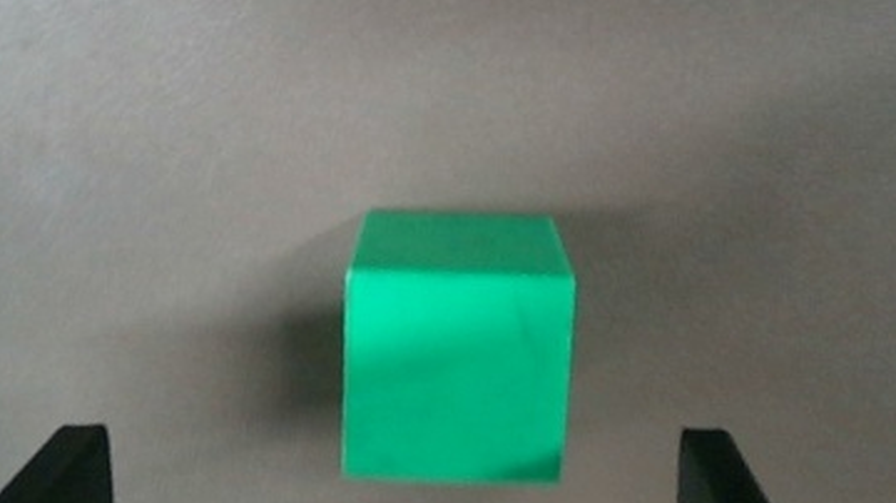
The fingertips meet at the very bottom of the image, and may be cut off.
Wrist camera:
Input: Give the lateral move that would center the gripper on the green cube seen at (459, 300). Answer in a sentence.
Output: To line the gripper up with the green cube seen at (459, 300), it needs to move 1.1 centimetres to the right.
